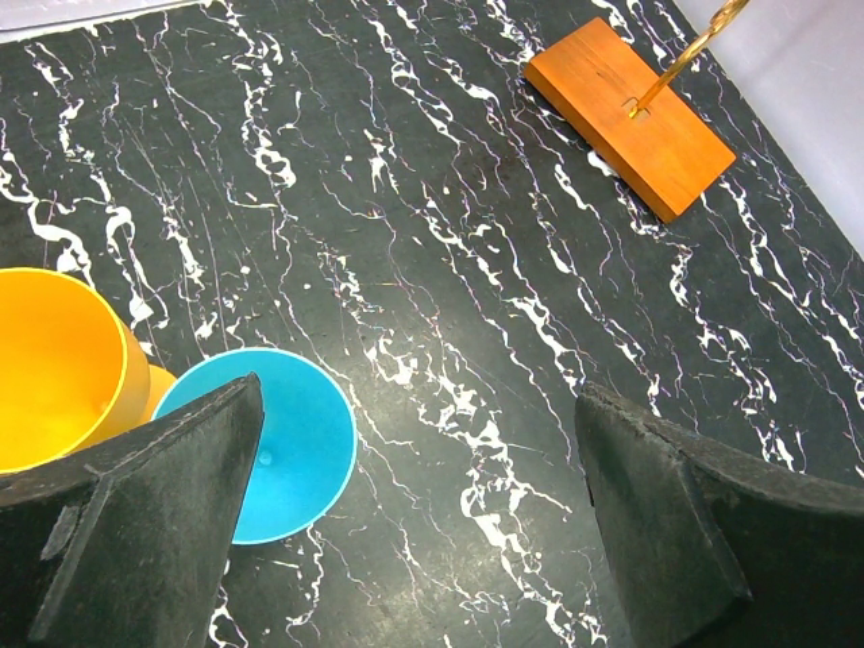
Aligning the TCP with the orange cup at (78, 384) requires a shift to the left.
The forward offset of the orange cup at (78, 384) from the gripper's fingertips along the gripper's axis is 86 mm.
